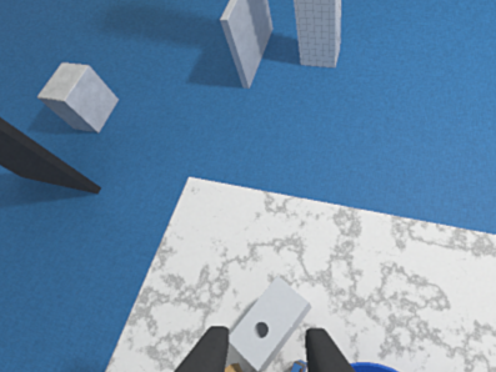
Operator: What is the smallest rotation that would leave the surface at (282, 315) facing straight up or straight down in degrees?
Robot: about 0 degrees
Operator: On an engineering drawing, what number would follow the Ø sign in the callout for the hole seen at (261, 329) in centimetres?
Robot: about 1.7 cm
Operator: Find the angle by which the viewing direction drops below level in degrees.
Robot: about 60 degrees
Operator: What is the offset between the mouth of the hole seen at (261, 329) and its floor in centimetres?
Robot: about 2.5 cm
